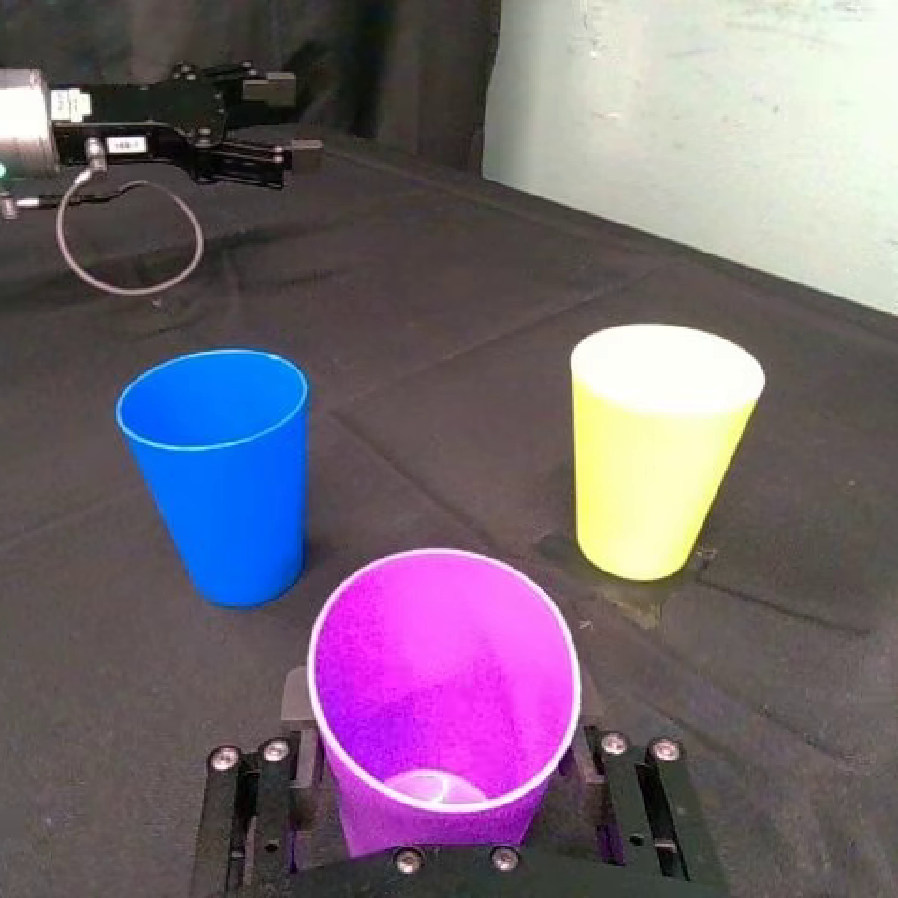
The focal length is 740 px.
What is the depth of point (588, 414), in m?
0.25
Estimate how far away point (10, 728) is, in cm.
24.0
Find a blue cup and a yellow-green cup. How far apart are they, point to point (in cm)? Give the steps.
Blue cup: pixel (210, 421), depth ≈ 28.4 cm
Yellow-green cup: pixel (689, 420), depth ≈ 22.7 cm
Offset in the image plane ≈ 16.2 cm
Depth offset = 28.4 - 22.7 = 5.7 cm
Straight-line distance = √(offset in the image plane² + depth offset²) = √(16.2² + 5.7²) = 17.2 cm
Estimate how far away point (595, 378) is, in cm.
25.6
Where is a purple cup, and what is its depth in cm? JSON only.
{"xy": [444, 663], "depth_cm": 18.7}
